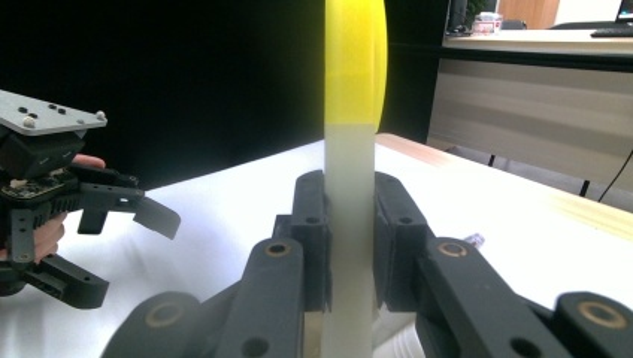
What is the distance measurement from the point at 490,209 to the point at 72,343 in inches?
15.97

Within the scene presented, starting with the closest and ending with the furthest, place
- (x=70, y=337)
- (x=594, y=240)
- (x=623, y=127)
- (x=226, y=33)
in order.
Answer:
(x=70, y=337) → (x=594, y=240) → (x=226, y=33) → (x=623, y=127)

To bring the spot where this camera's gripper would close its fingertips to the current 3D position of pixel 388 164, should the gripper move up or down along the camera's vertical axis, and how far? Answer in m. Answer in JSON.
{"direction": "up", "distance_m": 0.027}

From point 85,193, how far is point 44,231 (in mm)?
38

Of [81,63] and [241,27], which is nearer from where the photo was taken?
[81,63]

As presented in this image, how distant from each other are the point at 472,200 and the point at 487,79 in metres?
1.257

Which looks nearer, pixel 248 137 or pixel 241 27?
pixel 241 27

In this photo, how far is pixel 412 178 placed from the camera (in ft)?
1.439

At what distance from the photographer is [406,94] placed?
129.0cm

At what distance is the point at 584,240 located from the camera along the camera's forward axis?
30.4cm

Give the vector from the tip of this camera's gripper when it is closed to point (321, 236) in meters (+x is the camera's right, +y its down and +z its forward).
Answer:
(-0.008, 0.007, -0.038)

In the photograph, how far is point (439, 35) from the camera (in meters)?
1.199

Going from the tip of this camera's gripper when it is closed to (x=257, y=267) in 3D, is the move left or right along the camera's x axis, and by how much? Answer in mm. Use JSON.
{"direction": "left", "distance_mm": 20}

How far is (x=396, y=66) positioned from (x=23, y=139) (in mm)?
1228

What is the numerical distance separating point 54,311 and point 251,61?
0.587 meters

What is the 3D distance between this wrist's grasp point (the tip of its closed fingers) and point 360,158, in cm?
2.6

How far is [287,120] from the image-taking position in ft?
2.633

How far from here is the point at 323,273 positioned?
0.077 m

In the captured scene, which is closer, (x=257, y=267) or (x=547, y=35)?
(x=257, y=267)

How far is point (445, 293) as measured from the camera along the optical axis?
59mm

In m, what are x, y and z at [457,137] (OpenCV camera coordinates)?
(0.704, -0.202, 1.611)

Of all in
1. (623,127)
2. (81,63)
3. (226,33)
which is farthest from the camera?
(623,127)

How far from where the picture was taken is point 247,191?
1.433 ft

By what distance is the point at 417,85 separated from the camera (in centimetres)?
127.5

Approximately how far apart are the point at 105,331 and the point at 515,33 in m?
1.860

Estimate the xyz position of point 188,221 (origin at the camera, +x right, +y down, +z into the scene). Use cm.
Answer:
(-15.0, 5.1, 38.2)

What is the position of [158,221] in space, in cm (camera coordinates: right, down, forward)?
(-13.5, 3.7, 27.8)
